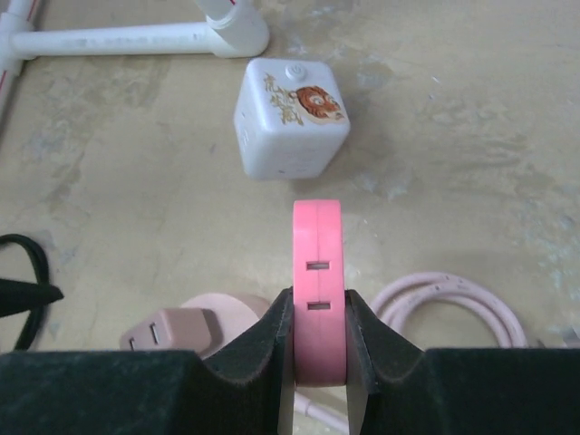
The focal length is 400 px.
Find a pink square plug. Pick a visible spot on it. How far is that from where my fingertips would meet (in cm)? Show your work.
Where the fingertips would meet: pixel (321, 292), depth ≈ 14.8 cm
Pink square plug: pixel (317, 240), depth ≈ 12.8 cm
Ahead = object depth - fingertip depth = 12.8 - 14.8 = -2.0 cm
Right of the fingertips ≈ -0.1 cm
Down from the fingertips ≈ -2.0 cm
Distance = sqrt(ahead^2 + right^2 + down^2) = sqrt((-2.0)^2 + (-0.1)^2 + (-2.0)^2) = 2.8 cm
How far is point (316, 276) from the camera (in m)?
0.12
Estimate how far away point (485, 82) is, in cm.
24.9
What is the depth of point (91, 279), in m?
0.36
